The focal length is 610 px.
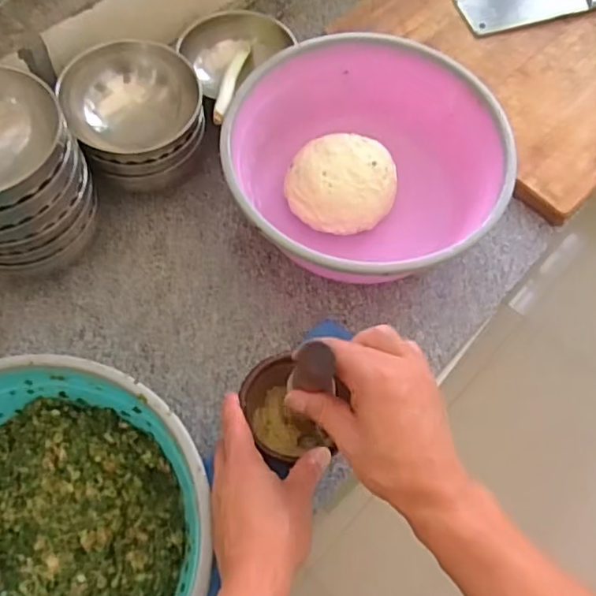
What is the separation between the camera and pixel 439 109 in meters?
0.704

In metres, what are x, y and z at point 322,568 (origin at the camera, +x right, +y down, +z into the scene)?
(0.053, 0.575, 1.295)

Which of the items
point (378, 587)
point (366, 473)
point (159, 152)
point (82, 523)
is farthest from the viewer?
point (378, 587)

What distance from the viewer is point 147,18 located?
693 mm

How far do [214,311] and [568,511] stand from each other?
3.967 feet

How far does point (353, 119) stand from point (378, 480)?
46.4 cm

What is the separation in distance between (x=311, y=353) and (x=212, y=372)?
0.252 m

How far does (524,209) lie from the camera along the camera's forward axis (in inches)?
28.52

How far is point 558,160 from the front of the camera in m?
0.724

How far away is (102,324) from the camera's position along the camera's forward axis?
646 millimetres

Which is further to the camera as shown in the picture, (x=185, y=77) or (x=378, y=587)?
(x=378, y=587)

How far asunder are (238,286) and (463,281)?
0.822ft

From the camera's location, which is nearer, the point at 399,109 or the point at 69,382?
the point at 69,382

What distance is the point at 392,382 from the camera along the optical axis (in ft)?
1.306

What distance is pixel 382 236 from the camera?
2.286ft

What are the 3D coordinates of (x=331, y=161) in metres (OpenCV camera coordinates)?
(0.036, -0.147, 0.657)

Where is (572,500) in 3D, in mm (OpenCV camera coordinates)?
(663, 488, 1471)

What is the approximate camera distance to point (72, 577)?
51.0 cm

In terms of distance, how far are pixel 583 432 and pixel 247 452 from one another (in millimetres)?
1280

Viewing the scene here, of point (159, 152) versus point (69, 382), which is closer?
point (69, 382)

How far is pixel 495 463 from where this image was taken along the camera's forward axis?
5.078 ft

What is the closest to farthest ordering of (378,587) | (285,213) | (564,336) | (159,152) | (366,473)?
1. (366,473)
2. (159,152)
3. (285,213)
4. (378,587)
5. (564,336)

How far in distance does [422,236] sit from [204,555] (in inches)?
16.21
